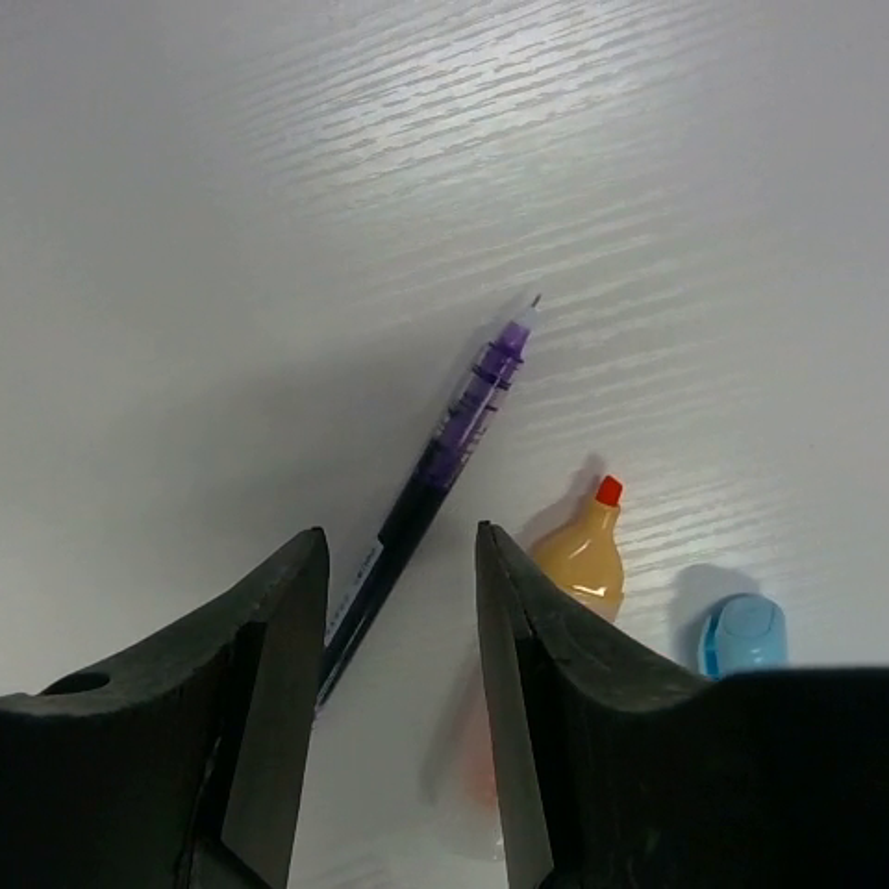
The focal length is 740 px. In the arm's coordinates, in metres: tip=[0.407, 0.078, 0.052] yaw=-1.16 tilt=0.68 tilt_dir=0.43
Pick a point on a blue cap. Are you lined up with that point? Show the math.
Blue cap: pixel (745, 638)
Going straight down, the gripper lands at: (405, 514)
Gap right in the image ≈ 0.078 m
Gap up in the image ≈ -0.027 m
Image right, in the arm's axes = (cos(yaw), sin(yaw)) = (cos(-1.16), sin(-1.16)) = (0.399, -0.917)
Image up, in the arm's axes = (-sin(yaw), cos(yaw)) = (0.917, 0.399)
Move = gap right · image right + gap up · image up = 0.078 · (0.399, -0.917) + (-0.027) · (0.917, 0.399) = (0.006, -0.082) m
Target = tip + move = (0.407, 0.078) + (0.006, -0.082) = (0.413, -0.004) m
Distance to move = √(0.006² + (-0.082)²) = 0.082 m
Lined up (within 0.02 m)? 0.082 ≥ 0.02, so no
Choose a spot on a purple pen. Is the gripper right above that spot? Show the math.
Purple pen: pixel (473, 406)
Going straight down, the gripper lands at: (405, 514)
Gap right in the image ≈ 0.015 m
Gap up in the image ≈ 0.025 m
Image right, in the arm's axes = (cos(yaw), sin(yaw)) = (cos(-1.16), sin(-1.16)) = (0.399, -0.917)
Image up, in the arm's axes = (-sin(yaw), cos(yaw)) = (0.917, 0.399)
Move = gap right · image right + gap up · image up = 0.015 · (0.399, -0.917) + 0.025 · (0.917, 0.399) = (0.029, -0.004) m
Target = tip + move = (0.407, 0.078) + (0.029, -0.004) = (0.436, 0.074) m
Distance to move = √(0.029² + (-0.004)²) = 0.029 m
Lined up (within 0.02 m)? 0.029 ≥ 0.02, so no
